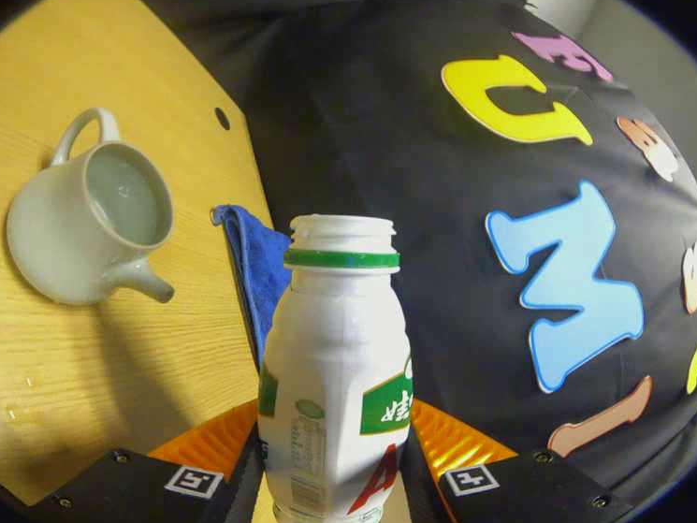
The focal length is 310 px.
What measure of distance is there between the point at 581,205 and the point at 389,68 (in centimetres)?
50.8

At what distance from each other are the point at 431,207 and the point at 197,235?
0.36 metres

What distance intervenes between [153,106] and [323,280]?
0.38 metres

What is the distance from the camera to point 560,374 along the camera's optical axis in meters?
0.41

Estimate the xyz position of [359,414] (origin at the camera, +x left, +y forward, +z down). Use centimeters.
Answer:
(-0.4, 7.9, 5.1)

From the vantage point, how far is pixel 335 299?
0.09m

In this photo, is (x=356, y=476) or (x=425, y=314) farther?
(x=425, y=314)

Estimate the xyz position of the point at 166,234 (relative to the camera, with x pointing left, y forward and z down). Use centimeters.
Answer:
(8.0, 11.5, -1.4)

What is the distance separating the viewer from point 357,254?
0.09m

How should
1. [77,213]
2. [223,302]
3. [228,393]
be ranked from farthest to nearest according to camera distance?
[223,302] > [228,393] > [77,213]

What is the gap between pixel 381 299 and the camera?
0.296 feet

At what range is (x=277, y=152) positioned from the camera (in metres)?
0.55

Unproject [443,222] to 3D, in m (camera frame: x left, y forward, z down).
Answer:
(-0.158, 0.474, -0.074)

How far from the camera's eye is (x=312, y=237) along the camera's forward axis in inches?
3.46

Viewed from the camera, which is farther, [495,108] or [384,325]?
[495,108]

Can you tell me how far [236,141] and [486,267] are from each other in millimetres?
525

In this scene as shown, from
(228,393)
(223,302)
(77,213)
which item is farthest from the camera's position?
(223,302)

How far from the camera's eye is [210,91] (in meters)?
0.47

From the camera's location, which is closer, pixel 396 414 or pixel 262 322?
pixel 396 414

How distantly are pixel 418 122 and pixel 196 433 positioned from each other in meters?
0.60

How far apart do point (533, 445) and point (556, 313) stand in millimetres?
308

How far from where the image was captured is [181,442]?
77mm

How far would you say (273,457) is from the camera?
0.09m
